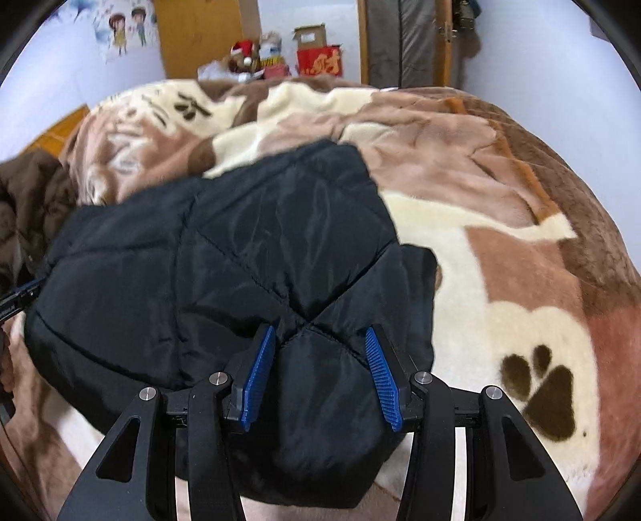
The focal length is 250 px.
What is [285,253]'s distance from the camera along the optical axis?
13.5 centimetres

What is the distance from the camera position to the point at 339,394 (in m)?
0.104

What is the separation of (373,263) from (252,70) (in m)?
2.057

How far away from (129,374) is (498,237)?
36.7cm

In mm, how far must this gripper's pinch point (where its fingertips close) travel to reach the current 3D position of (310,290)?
26

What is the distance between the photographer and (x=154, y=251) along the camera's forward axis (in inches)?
5.38

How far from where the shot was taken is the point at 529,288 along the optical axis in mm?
192

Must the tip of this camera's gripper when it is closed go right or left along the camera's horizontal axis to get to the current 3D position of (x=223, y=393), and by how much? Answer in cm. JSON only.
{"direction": "left", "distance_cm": 3.4}

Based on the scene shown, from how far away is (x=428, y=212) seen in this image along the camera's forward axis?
28.5cm

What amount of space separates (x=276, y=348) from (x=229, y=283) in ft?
0.142

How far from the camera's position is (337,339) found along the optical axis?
4.77 inches

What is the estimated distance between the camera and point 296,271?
13.1cm

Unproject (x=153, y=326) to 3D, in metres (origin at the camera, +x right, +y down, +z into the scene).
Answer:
(-0.095, 0.033, 0.115)

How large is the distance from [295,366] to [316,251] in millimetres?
62

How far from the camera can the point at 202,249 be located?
13.6 centimetres

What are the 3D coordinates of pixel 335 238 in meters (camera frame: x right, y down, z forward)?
(0.009, -0.017, 0.141)

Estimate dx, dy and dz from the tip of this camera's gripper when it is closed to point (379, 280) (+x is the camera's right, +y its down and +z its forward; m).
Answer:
(0.033, -0.030, 0.007)

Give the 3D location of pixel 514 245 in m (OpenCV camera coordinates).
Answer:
(0.234, -0.028, 0.226)

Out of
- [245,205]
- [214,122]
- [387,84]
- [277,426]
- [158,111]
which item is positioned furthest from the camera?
[387,84]

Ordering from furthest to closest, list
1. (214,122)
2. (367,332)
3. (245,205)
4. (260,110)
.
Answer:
(260,110) > (214,122) > (245,205) > (367,332)

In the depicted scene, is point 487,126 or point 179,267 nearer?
point 179,267

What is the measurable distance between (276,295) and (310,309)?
0.76 inches

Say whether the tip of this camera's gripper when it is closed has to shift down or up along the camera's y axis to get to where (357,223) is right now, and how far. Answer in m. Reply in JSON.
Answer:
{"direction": "up", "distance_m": 0.064}

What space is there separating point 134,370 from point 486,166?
0.533 m

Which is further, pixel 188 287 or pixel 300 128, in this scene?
pixel 300 128

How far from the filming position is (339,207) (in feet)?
0.496

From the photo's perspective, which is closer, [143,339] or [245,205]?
[143,339]
